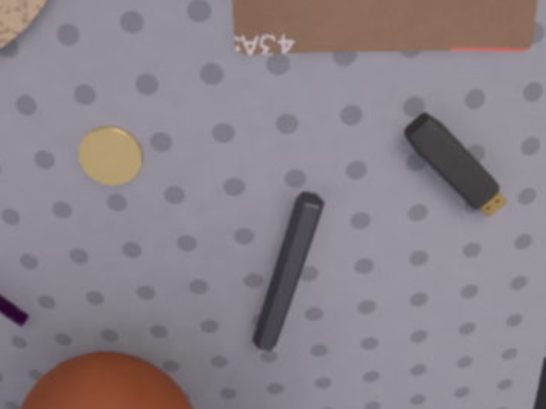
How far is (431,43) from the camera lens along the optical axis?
0.584 feet

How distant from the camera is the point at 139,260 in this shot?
0.714ft

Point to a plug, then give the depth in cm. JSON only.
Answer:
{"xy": [453, 163], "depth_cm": 19.1}

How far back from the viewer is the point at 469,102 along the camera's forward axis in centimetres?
18.9

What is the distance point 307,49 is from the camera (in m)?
0.178

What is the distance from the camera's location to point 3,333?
0.236 meters

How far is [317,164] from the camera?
0.199 meters

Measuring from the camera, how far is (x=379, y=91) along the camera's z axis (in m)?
0.187

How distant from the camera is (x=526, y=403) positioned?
0.268m

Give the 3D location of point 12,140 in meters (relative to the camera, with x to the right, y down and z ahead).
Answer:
(-0.080, -0.019, 0.192)

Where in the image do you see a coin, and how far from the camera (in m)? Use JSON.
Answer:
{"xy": [110, 155], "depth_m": 0.193}
